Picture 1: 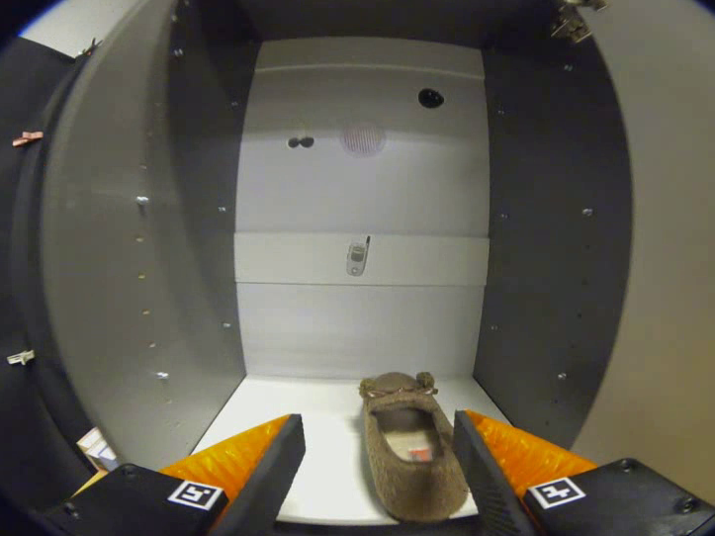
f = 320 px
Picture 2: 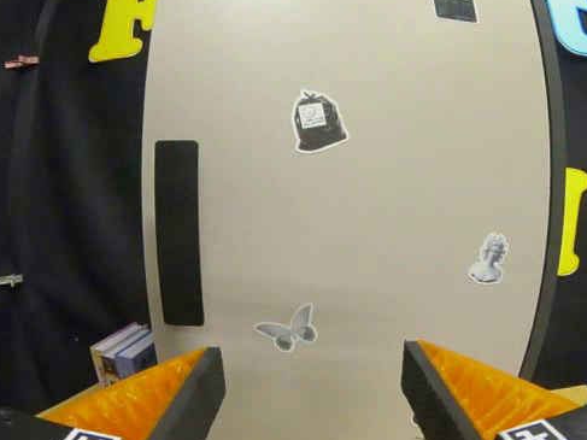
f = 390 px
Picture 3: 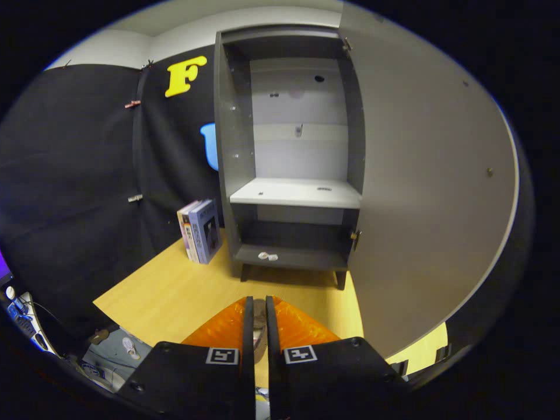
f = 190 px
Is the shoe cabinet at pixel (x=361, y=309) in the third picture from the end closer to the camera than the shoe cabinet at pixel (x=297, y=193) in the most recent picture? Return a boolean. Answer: true
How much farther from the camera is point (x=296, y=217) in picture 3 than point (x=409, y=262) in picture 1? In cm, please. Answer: 30.8cm
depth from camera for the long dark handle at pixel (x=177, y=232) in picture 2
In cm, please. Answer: around 30.1cm
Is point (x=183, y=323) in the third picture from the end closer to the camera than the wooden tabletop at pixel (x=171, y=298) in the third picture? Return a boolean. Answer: true
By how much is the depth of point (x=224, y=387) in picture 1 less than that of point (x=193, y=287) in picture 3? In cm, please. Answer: 16.0cm
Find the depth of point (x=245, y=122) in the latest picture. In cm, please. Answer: around 56.9cm
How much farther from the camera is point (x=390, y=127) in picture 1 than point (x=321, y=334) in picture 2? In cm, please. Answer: 10.6cm
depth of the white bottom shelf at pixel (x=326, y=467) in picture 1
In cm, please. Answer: around 24.8cm
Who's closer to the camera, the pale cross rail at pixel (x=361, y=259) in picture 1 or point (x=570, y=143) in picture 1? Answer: point (x=570, y=143) in picture 1
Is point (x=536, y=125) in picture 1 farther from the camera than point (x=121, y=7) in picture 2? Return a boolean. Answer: false
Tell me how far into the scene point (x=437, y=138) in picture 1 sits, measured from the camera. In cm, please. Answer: around 41.8cm
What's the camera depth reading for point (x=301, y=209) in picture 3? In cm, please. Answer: around 72.8cm
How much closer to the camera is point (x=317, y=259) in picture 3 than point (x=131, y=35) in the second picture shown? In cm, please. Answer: 33.0cm
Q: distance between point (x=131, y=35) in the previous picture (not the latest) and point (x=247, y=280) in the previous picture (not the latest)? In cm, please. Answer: around 87.5cm
